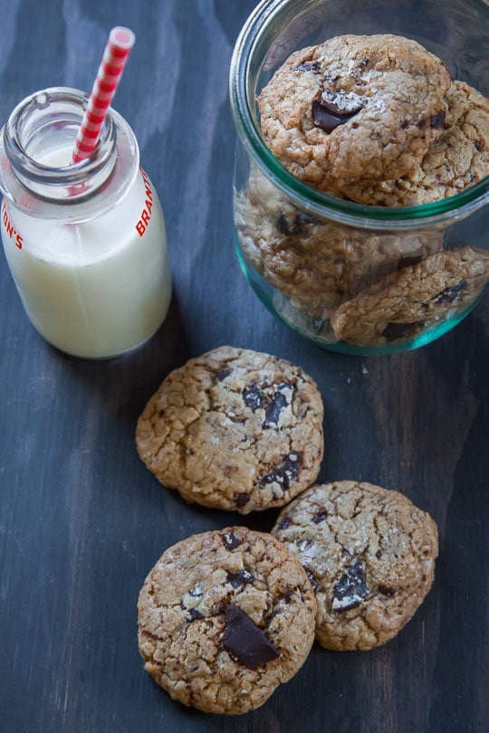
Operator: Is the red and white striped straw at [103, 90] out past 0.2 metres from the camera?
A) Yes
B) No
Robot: A) Yes
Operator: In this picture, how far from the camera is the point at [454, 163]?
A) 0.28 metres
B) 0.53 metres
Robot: B) 0.53 metres
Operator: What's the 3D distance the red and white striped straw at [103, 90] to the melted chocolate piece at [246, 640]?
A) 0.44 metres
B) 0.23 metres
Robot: B) 0.23 metres
